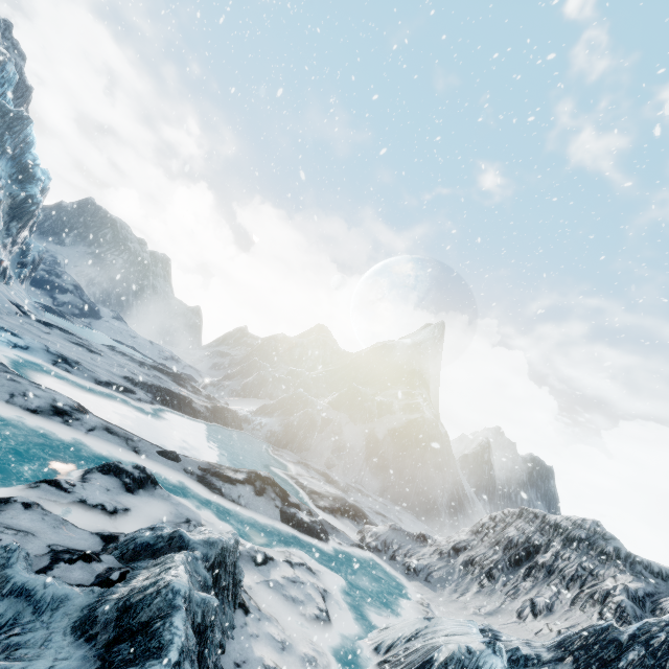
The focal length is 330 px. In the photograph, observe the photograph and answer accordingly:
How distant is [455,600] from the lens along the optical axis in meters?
11.8

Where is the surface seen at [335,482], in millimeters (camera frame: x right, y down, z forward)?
(39, 11172, 25266)

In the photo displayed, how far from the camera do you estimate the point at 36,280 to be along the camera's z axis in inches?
2137

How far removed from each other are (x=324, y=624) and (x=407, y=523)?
21.4 m

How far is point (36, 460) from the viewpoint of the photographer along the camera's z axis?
767 cm

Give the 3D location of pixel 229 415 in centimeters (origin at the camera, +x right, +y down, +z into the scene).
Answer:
(-876, 675, 2789)

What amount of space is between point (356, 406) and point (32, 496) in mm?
37114

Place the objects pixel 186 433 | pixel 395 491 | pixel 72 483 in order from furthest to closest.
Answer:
pixel 395 491 → pixel 186 433 → pixel 72 483

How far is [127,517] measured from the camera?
678cm

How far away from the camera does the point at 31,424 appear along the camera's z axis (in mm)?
8844

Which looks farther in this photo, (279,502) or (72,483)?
(279,502)

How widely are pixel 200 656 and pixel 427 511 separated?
1318 inches

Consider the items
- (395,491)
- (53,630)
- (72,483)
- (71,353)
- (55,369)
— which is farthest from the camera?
(395,491)

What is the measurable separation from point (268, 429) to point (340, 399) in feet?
40.2

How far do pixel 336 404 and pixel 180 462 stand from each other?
102ft

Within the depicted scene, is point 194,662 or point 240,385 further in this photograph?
point 240,385

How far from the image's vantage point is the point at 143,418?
16.3 meters

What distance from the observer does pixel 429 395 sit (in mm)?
54938

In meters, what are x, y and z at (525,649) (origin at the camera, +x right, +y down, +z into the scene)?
(4.51, 7.45, 7.91)

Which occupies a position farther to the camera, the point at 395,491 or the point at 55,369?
the point at 395,491

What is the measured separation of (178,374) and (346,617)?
31.0 m

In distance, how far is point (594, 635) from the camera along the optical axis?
7.88m

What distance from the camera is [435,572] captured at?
13.1 meters
